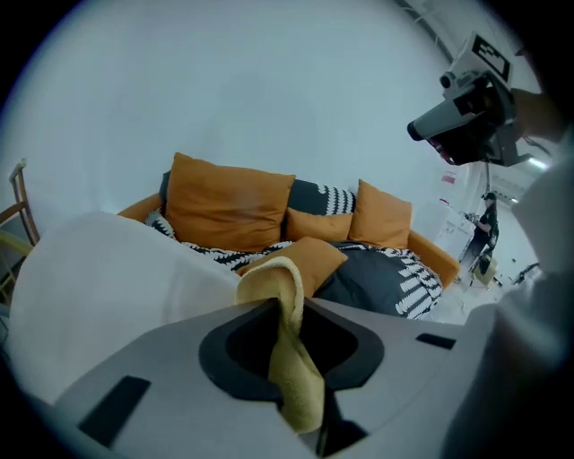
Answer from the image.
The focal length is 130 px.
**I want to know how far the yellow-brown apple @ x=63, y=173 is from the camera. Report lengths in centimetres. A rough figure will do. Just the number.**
can't see any yellow-brown apple

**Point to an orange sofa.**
x=229, y=202

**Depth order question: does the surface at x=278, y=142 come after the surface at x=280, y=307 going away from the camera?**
yep

